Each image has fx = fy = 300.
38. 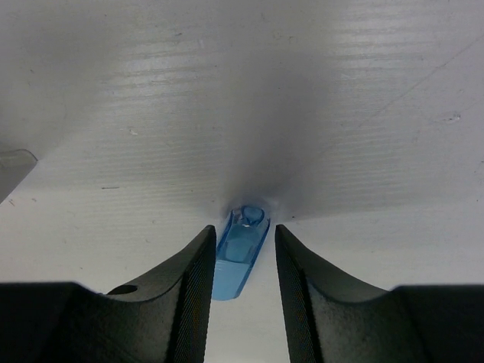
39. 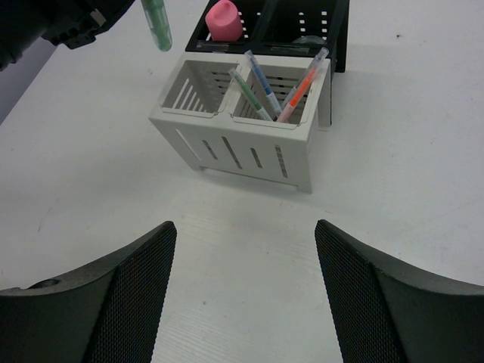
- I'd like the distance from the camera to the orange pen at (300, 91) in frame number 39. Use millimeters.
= 318
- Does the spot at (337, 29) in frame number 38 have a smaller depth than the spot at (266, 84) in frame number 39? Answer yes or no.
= yes
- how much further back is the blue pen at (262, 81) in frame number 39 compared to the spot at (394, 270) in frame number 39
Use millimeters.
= 253
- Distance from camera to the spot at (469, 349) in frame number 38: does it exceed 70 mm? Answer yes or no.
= no
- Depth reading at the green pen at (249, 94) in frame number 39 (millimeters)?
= 325
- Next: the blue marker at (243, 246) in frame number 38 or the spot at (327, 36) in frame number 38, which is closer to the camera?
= spot at (327, 36) in frame number 38
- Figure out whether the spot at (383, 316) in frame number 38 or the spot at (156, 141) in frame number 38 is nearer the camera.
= spot at (383, 316) in frame number 38
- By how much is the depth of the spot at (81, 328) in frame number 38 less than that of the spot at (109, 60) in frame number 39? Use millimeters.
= 592
